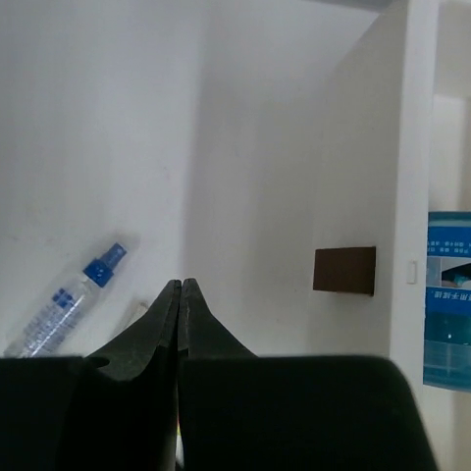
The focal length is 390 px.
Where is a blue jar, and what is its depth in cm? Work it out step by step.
Position in the image: (466, 313)
Edge pixels: (466, 212), (466, 391)
Size in pixels = 391 - 212 = 179 px
True size ≈ 6.8 cm
Depth = focal length * true size / size in pixels = 390 * 6.8 / 179 = 14.8 cm
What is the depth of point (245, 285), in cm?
37.0
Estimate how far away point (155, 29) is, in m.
0.380
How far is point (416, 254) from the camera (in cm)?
14.4
